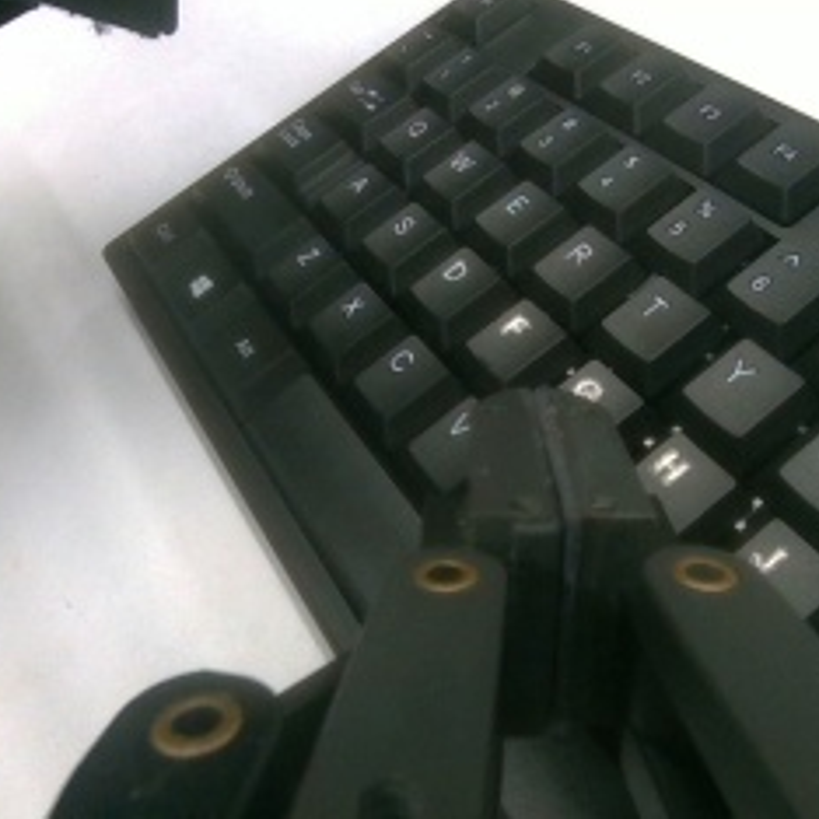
Measuring each object's horizontal distance from the right edge of the image, which is farther, the space bar or the key located at <659, 334>?
Answer: The space bar.
In a swap of the key located at <659, 334> and the space bar, is the space bar's trip across the image toward the right or left?
Answer: Right.
With y growing downward, would a filter keeping objects whose y is greater than the y of the key located at <659, 334> keep the space bar?
Answer: Yes.
